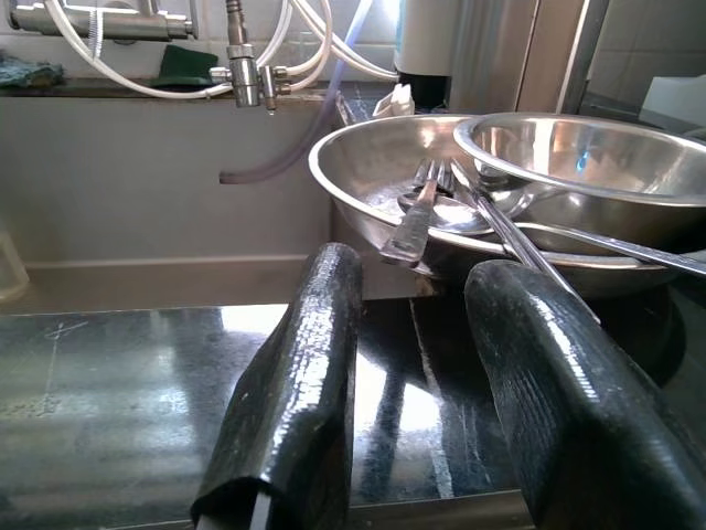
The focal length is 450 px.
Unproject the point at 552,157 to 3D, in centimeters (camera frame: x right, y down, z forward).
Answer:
(10.6, -5.2, 23.9)

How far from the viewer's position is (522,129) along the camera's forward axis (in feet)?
0.792

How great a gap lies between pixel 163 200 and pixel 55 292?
0.560 feet

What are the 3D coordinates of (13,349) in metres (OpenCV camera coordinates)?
(-0.098, 0.027, 0.128)

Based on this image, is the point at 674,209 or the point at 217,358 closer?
the point at 217,358

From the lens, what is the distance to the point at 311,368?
0.060 metres

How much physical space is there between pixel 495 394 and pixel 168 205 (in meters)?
0.545

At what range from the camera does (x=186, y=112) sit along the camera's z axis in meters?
0.503

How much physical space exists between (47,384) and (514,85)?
35.1 cm

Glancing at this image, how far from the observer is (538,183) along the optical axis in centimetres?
17.5

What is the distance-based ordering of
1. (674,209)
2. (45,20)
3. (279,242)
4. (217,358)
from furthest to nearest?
(279,242)
(45,20)
(674,209)
(217,358)

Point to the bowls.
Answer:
[530,166]

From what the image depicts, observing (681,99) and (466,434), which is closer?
(466,434)

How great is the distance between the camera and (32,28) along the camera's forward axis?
1.519 feet

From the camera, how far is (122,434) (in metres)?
0.106

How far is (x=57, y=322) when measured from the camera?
0.138 metres

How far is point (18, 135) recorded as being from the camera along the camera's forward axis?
0.495 m

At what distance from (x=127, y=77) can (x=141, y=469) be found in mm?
529
